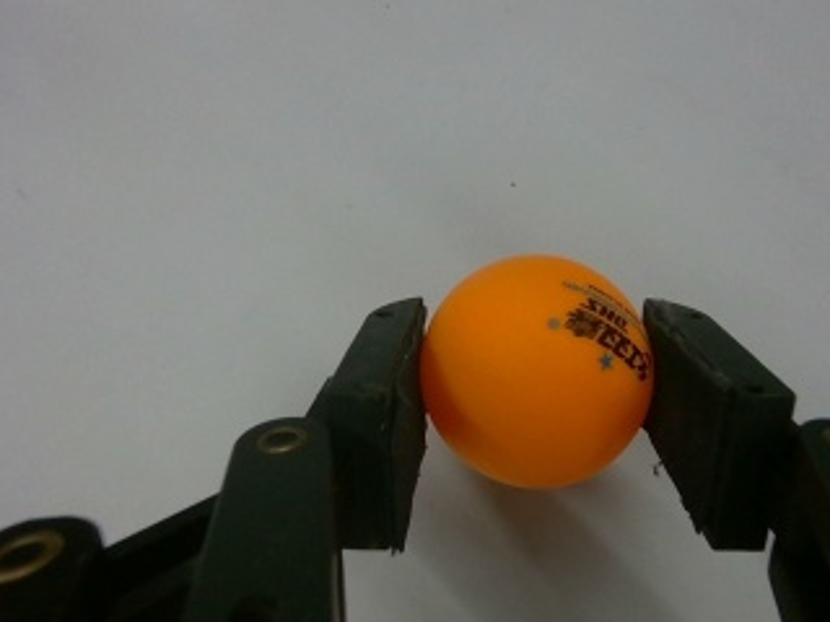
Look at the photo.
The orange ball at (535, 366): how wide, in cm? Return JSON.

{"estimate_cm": 3.2}

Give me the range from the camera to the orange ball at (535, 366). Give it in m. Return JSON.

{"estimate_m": 0.070}

